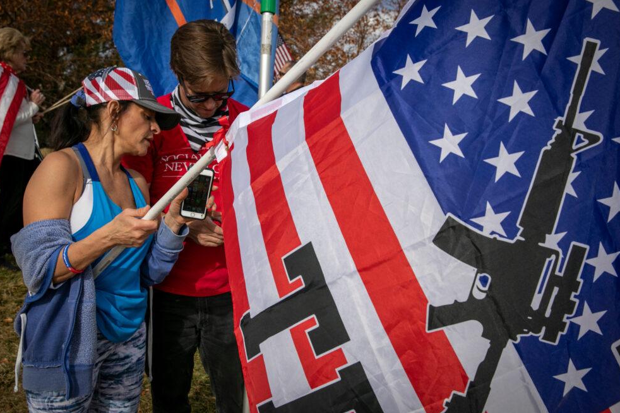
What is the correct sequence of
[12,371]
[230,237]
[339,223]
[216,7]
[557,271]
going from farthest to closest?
[12,371], [216,7], [230,237], [339,223], [557,271]

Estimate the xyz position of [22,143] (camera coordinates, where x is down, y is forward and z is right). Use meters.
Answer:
(-0.66, 5.32, -3.02)

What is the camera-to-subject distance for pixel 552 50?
4.00 ft

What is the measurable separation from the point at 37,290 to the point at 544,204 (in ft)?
5.18

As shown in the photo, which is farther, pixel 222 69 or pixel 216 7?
pixel 216 7

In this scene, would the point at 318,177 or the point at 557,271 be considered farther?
the point at 318,177

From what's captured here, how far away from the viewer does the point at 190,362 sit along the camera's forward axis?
7.75 ft

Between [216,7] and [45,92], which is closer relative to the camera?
[216,7]

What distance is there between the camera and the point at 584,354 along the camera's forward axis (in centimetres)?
114

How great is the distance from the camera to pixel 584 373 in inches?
44.8

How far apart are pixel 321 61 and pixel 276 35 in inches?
552

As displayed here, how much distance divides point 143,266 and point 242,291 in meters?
0.67

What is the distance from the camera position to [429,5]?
4.55 feet

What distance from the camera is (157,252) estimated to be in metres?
2.01

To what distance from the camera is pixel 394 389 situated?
50.5 inches

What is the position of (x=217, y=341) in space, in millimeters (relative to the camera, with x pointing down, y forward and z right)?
(613, 2306, -419)

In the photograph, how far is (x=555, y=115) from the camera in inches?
47.0

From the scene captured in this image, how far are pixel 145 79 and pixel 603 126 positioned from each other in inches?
63.6

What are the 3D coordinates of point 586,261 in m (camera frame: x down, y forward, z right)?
(0.12, 1.14, 0.62)

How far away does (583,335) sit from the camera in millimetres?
1139

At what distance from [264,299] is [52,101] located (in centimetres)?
1501

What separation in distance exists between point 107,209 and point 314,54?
0.97m

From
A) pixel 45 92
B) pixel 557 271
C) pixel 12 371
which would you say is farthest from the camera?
pixel 45 92
